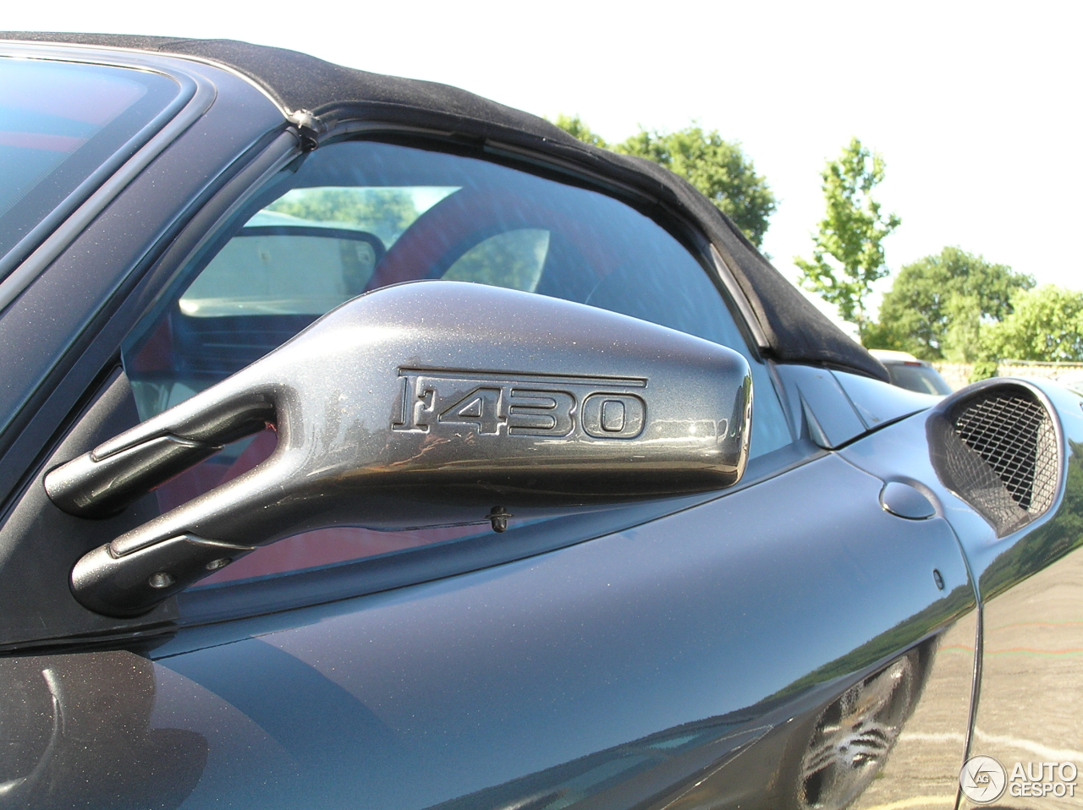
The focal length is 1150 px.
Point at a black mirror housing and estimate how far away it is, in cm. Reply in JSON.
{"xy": [420, 428], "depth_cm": 55.2}
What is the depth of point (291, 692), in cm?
63.9
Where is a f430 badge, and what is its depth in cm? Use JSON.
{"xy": [519, 405], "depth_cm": 56.4}
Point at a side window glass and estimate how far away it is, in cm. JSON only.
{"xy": [393, 245], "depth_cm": 101.8}
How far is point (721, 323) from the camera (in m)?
1.090
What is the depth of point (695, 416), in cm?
57.9
